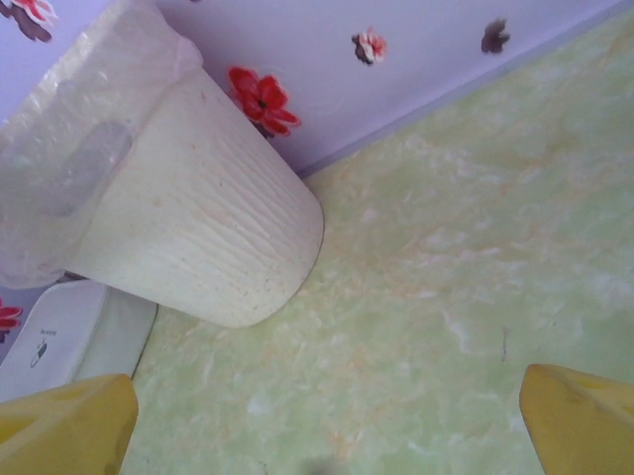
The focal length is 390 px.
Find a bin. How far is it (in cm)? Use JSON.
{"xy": [188, 218], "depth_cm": 33.2}
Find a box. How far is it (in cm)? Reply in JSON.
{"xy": [59, 335], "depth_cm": 56.4}
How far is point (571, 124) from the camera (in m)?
0.362
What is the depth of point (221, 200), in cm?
34.7
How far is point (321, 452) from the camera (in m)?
0.344
